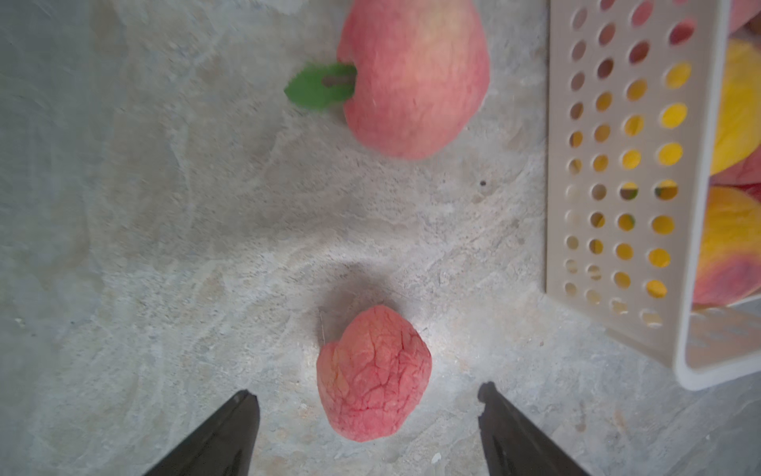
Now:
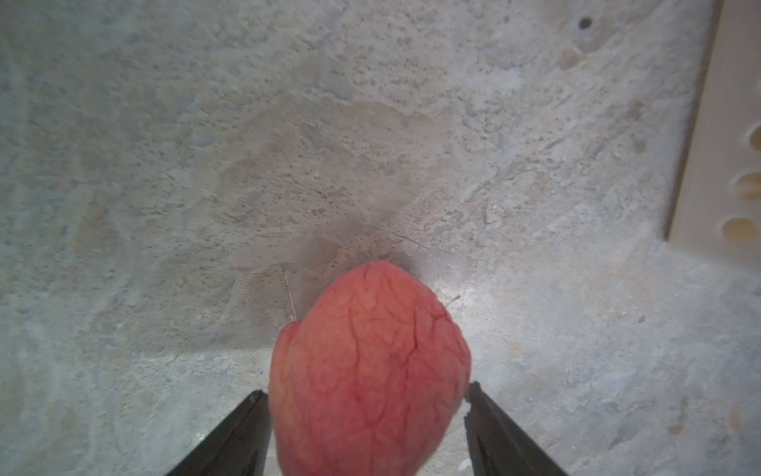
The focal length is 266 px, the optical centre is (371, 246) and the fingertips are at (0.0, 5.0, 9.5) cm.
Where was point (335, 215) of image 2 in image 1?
[353, 277]
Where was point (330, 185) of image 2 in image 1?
[351, 261]
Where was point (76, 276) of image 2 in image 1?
[193, 314]
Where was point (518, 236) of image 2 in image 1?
[459, 290]
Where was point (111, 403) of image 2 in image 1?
[192, 405]
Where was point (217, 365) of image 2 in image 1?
[269, 376]
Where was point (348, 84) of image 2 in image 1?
[364, 210]
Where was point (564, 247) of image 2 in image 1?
[487, 297]
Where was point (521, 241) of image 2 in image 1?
[461, 293]
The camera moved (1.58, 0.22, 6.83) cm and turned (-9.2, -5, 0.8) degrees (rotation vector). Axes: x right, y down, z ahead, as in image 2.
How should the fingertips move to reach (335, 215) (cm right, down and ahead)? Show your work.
In image 1: (353, 277)
Lens distortion: small
Corrected for the turn = (353, 277) rotated by (9.2, 5, -0.8) degrees = (376, 234)
Parallax in x = 376 - 335 = 41 px
Pixels from centre = 376 - 371 = 5 px
Depth = (focal length * move right - pixels from centre * move ahead) / parallax = (266 * 1.58 - 5 * 6.83) / 41 = (420.28 - 34.15) / 41 = 386.13 / 41 = 9.4 cm
Right of the camera = (x - centre x) * depth / focal length = (335 - 371) * 9.4 / 266 = -1.3 cm
Down from the camera = (y - centre y) * depth / focal length = (215 - 246) * 9.4 / 266 = -1.1 cm
Offset = (right, down, depth) - fingertips = (-1.3, -1.1, 9.4) - (0.0, 5.0, 9.5) = (-1.3, -6.1, -0.1) cm
Between the fingers? no
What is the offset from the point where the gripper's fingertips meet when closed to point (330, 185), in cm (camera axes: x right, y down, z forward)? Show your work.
In image 1: (351, 261)
Lens distortion: small
Corrected for the turn = (351, 261) rotated by (9.2, 5, -0.8) degrees = (374, 218)
Parallax in x = 374 - 330 = 44 px
Pixels from centre = 374 - 371 = 3 px
Depth = (focal length * move right - pixels from centre * move ahead) / parallax = (266 * 1.58 - 3 * 6.83) / 44 = (420.28 - 20.49) / 44 = 399.79 / 44 = 9.1 cm
Right of the camera ≈ -1.4 cm
Down from the camera ≈ -1.9 cm
Offset = (right, down, depth) - fingertips = (-1.4, -1.9, 9.1) - (0.0, 5.0, 9.5) = (-1.4, -6.9, -0.4) cm
Between the fingers? no
